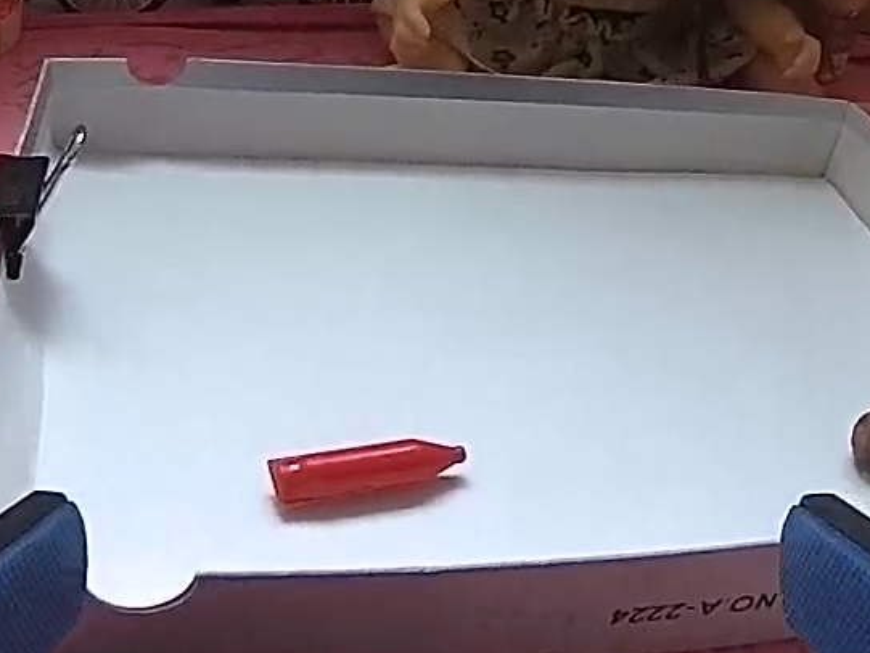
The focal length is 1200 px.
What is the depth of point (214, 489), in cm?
27.0
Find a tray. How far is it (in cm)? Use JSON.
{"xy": [386, 621], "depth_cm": 21.9}
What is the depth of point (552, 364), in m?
0.333
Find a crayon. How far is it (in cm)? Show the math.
Pixel: (365, 472)
Edges: (270, 486), (466, 454)
Size in pixels = sqrt((466 - 270)^2 + (486 - 454)^2) = 199 px
Physical size: about 4.7 cm
Distance = focal length * physical size / size in pixels = 1200 * 4.7 / 199 = 28.3 cm
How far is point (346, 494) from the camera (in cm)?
27.4
